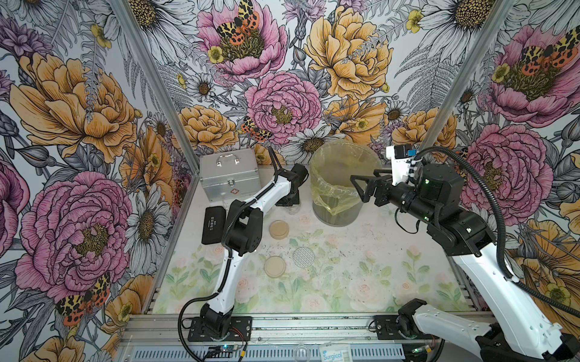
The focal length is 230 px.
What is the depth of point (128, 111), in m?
0.77
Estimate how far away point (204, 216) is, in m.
1.02
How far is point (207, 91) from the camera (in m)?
0.95
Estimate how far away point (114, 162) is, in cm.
71.0
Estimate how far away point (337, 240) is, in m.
0.97
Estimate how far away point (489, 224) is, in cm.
80.1
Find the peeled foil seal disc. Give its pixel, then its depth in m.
(303, 256), 0.904 m
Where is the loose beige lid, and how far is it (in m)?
(278, 230), 0.987 m
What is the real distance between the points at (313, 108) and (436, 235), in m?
0.76
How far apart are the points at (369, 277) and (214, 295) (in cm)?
55.1
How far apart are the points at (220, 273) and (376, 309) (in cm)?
54.8
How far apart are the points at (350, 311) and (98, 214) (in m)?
0.84
